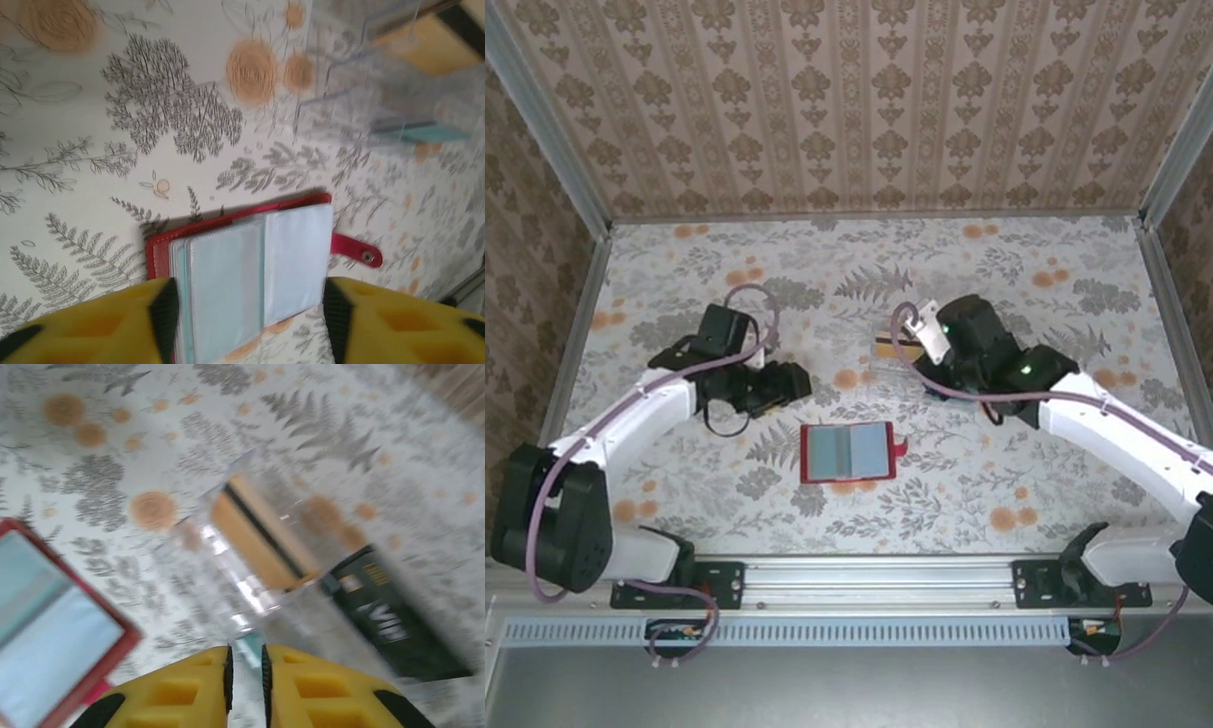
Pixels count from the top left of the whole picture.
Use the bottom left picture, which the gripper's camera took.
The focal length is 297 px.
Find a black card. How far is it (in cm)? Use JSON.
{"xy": [390, 618], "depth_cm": 18.9}
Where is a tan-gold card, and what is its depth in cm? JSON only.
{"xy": [258, 534], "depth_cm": 21.2}
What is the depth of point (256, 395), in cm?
35.5
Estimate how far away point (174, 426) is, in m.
0.322
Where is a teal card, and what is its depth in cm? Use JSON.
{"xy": [249, 648], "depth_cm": 22.9}
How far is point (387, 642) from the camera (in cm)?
19.9
